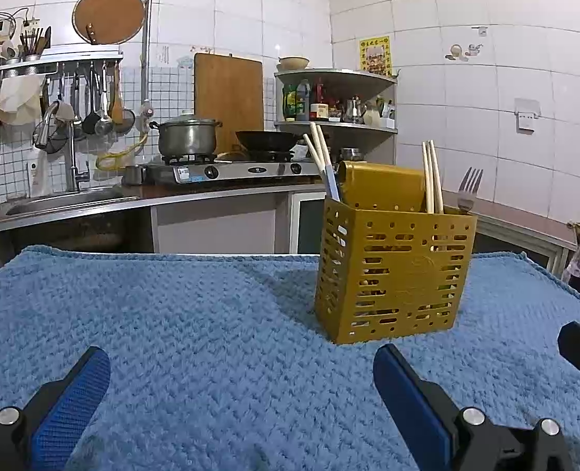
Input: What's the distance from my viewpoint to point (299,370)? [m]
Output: It's roughly 0.254 m from the lens.
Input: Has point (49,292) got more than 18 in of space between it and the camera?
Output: no
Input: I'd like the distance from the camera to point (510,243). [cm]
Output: 96.2 cm from the camera.
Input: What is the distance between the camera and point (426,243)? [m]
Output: Point (426,243) sits about 0.288 m away.
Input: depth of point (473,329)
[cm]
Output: 32.8 cm, roughly.
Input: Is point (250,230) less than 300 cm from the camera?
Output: yes
